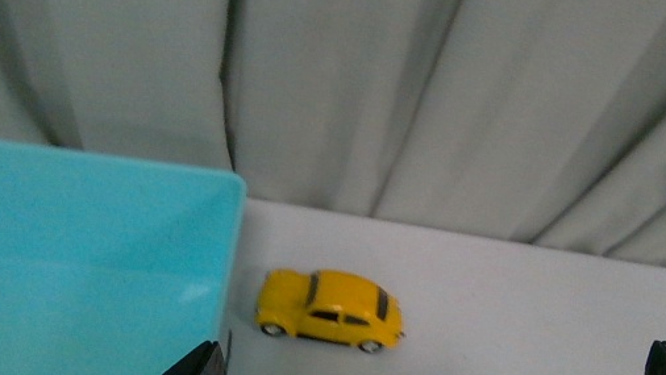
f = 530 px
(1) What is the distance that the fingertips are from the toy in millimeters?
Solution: 258
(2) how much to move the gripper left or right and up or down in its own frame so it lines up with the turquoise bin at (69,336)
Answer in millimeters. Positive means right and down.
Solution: [-208, 154]
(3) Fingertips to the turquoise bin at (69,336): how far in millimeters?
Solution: 315
